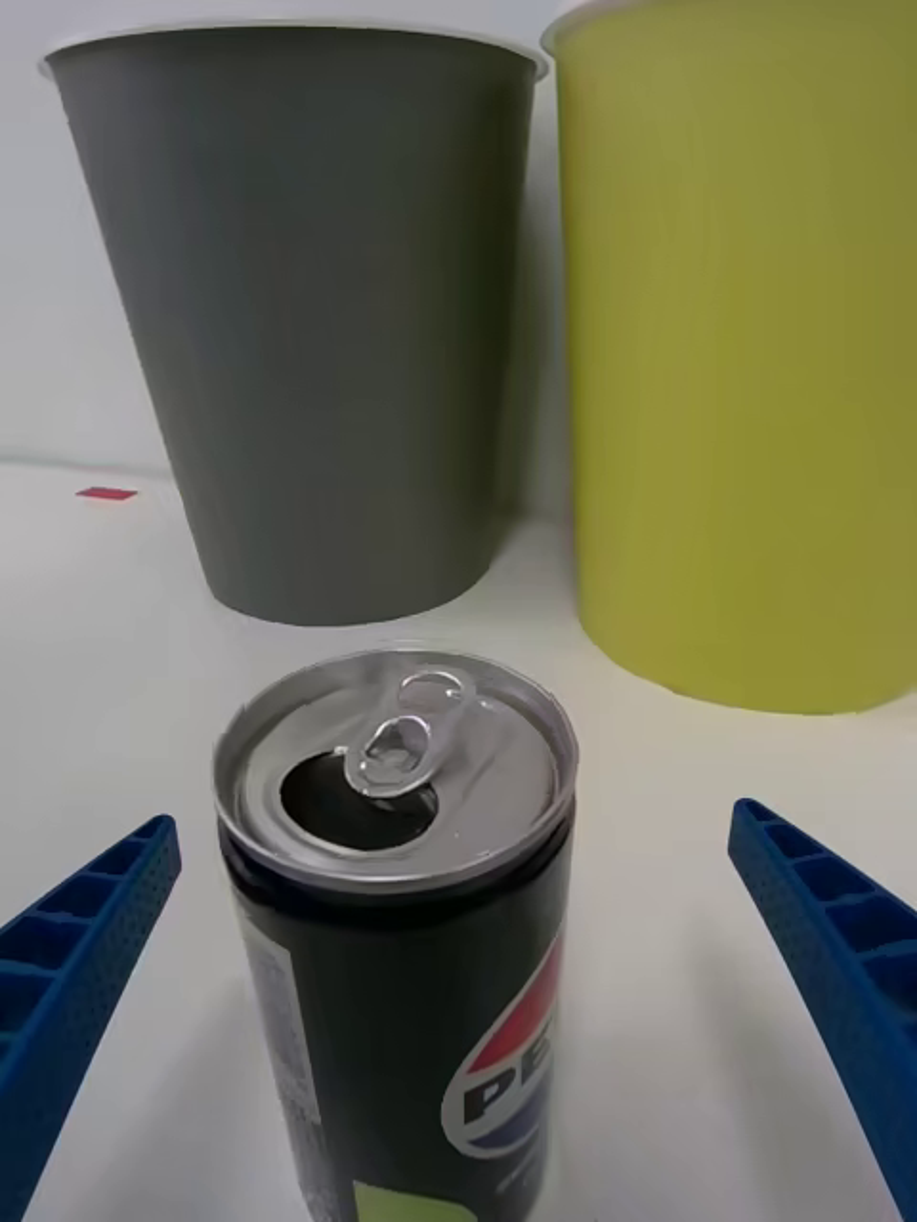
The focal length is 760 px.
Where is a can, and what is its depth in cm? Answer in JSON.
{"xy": [402, 919], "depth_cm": 9.0}
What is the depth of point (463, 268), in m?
0.299
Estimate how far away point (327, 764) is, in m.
0.109
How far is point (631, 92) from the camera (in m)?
0.215
